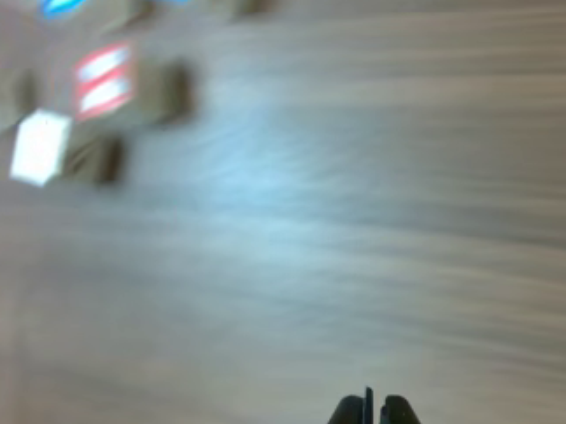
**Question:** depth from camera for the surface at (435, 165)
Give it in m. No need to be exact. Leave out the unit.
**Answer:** 0.23

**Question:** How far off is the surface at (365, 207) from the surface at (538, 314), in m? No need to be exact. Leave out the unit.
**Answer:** 0.08

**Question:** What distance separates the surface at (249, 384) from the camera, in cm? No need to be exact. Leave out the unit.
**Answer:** 28

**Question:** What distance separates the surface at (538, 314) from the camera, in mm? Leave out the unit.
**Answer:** 206

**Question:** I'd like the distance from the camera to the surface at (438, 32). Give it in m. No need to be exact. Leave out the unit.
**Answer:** 0.23

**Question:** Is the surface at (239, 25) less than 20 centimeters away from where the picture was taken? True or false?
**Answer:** false

